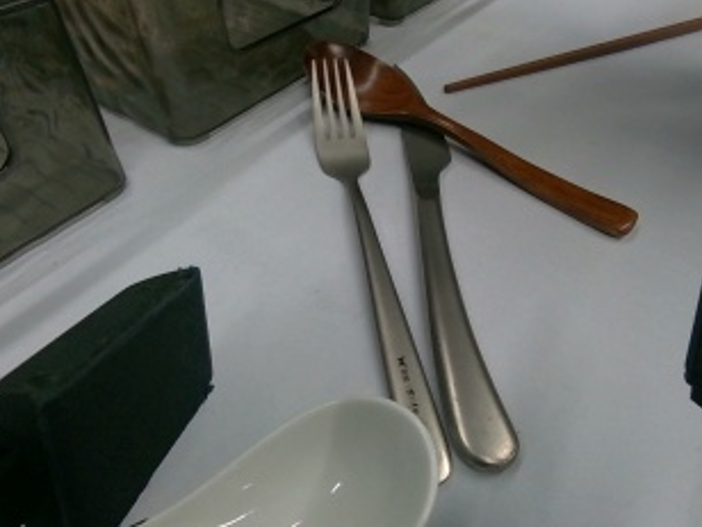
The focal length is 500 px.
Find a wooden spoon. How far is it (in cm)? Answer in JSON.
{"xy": [390, 99], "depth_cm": 24.7}
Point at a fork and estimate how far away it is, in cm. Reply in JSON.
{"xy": [340, 149], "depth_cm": 22.8}
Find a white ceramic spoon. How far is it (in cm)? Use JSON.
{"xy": [340, 471], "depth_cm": 12.6}
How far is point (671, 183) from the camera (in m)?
0.24
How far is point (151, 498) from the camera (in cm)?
12.8
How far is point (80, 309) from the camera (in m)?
0.16
